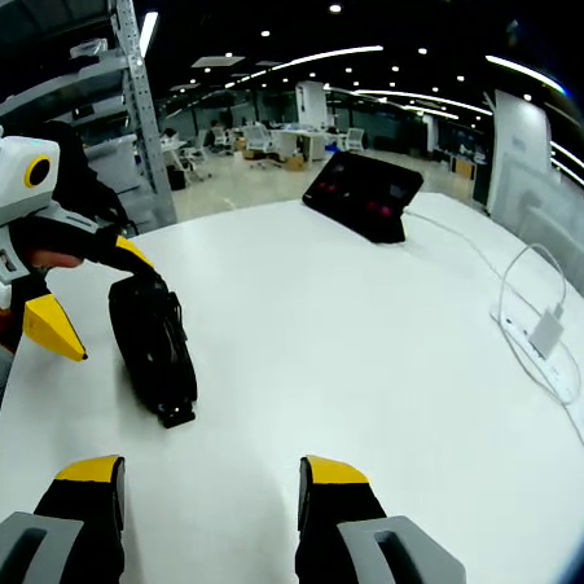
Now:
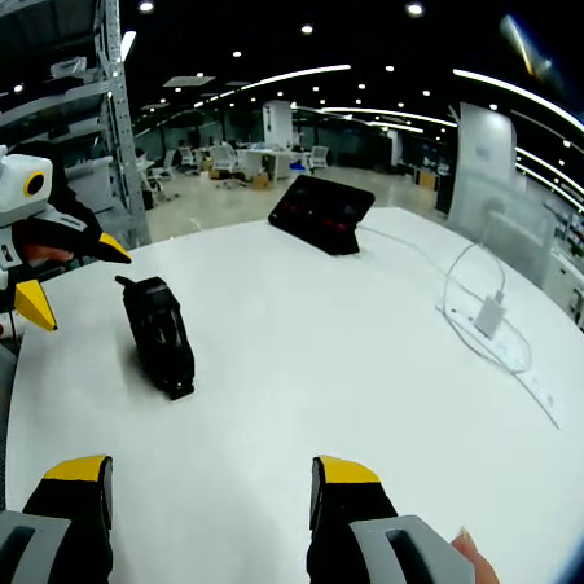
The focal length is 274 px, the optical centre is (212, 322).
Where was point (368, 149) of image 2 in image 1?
[403, 133]
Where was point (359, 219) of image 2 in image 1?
[406, 203]
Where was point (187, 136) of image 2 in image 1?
[219, 117]
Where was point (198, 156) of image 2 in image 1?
[232, 136]
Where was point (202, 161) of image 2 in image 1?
[235, 141]
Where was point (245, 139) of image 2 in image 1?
[279, 119]
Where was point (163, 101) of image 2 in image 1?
[193, 82]
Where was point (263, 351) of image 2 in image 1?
[289, 367]
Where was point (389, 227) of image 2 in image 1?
[439, 215]
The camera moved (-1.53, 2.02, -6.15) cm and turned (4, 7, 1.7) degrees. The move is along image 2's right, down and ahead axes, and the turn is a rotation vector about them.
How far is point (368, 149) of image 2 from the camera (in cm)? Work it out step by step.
In image 1: (403, 133)
Lens distortion: too large to triangulate
Estimated depth ≈ 424.0 cm
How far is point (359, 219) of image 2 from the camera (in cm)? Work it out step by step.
In image 1: (406, 203)
Lens distortion: too large to triangulate
Estimated depth ≈ 41.8 cm
